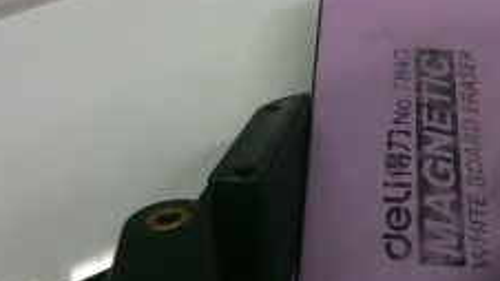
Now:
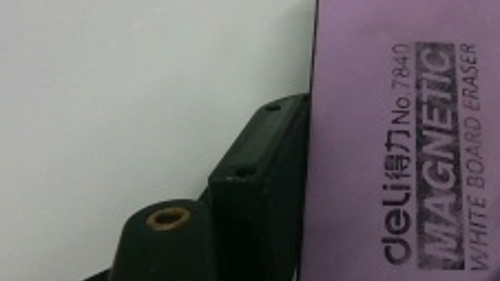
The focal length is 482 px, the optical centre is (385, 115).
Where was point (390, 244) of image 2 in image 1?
moved
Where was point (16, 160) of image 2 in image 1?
hidden
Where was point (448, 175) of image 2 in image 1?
moved
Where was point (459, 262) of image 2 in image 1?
moved
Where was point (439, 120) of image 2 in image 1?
moved
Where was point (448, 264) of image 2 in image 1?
moved
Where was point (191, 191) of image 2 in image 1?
out of view
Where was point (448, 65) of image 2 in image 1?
moved
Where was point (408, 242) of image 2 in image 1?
moved
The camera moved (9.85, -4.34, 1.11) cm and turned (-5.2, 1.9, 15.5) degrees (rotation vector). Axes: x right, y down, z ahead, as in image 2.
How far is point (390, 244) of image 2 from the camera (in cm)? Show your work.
In image 1: it moved, so can't triangulate
Estimated depth ≈ 7.8 cm
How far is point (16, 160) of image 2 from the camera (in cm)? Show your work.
In image 1: hidden, so can't triangulate
Estimated depth ≈ 12.7 cm
